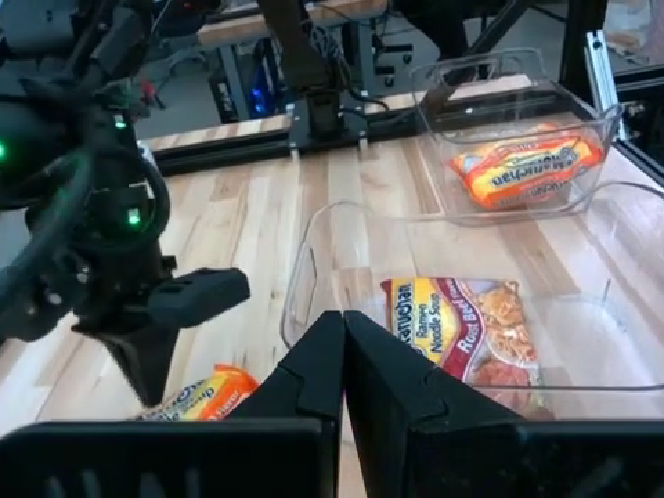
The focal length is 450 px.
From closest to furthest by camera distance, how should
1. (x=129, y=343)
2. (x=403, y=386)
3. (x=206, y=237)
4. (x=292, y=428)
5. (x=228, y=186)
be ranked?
(x=292, y=428), (x=403, y=386), (x=129, y=343), (x=206, y=237), (x=228, y=186)

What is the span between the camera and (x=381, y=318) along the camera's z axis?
0.430 m

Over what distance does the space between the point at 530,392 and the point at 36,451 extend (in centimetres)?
32.8

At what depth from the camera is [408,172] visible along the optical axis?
2.130 ft

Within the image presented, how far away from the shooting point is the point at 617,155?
59.9cm

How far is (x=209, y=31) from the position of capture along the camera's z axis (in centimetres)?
195.0

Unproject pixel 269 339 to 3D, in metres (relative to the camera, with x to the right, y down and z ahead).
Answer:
(-0.062, 0.088, 0.430)

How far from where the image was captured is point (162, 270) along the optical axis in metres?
0.299

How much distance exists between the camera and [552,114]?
0.632 meters

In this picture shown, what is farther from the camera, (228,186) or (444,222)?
(228,186)

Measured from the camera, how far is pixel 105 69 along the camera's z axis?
255mm

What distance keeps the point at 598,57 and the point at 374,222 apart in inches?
15.52

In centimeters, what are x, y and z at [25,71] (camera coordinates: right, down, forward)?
(-17.5, -10.1, 24.1)

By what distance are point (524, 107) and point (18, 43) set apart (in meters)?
0.649

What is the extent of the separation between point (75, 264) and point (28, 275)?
26 millimetres

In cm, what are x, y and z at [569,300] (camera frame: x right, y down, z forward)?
(21.1, 4.7, 41.5)

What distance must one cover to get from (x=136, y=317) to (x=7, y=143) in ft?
0.407

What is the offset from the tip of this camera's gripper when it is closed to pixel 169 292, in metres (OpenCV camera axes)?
(-0.104, 0.007, 0.164)

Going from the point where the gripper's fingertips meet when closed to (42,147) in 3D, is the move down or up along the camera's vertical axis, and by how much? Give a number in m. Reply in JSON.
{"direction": "up", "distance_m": 0.073}

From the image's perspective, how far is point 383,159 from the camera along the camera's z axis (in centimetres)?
69.0

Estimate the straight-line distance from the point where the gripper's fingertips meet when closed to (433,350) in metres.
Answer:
0.235

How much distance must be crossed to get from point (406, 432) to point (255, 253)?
49.6 centimetres

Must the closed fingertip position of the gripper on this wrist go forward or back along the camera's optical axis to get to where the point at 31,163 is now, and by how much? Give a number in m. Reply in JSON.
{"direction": "forward", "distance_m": 0.106}

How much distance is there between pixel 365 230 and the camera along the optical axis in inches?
21.64

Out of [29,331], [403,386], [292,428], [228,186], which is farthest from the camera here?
[228,186]

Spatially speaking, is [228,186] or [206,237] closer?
[206,237]

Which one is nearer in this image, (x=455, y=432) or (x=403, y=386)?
(x=455, y=432)
